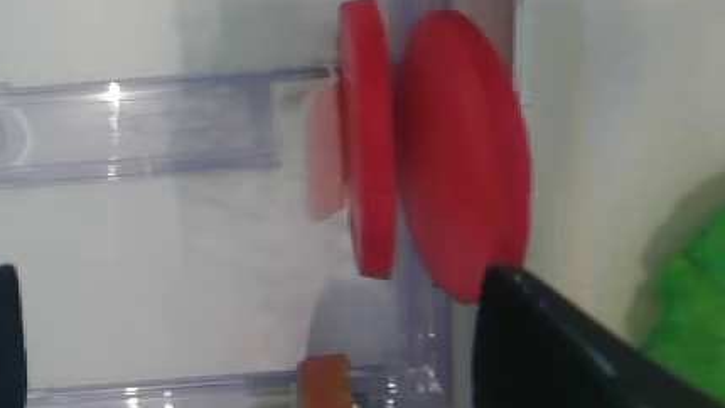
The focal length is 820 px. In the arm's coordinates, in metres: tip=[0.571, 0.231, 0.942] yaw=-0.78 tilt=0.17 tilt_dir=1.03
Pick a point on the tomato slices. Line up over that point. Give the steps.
Tomato slices: at (429, 147)
Spot straight below the gripper: (261, 91)
Gap right in the picture ≈ 0.045 m
Gap up in the picture ≈ -0.003 m
Picture right, in the arm's axes = (cos(yaw), sin(yaw)) = (cos(-0.78), sin(-0.78)) = (0.711, -0.703)
Picture up, in the arm's axes = (-sin(yaw), cos(yaw)) = (0.703, 0.711)
Move = gap right × picture right + gap up × picture up = 0.045 × (0.711, -0.703) + (-0.003) × (0.703, 0.711) = (0.030, -0.034) m
New position = tip + move = (0.571, 0.231) + (0.030, -0.034) = (0.601, 0.197) m
Distance to move = √(0.030² + (-0.034)²) = 0.045 m
Lined up before the move (within 0.02 m)? 0.045 ≥ 0.02, so no
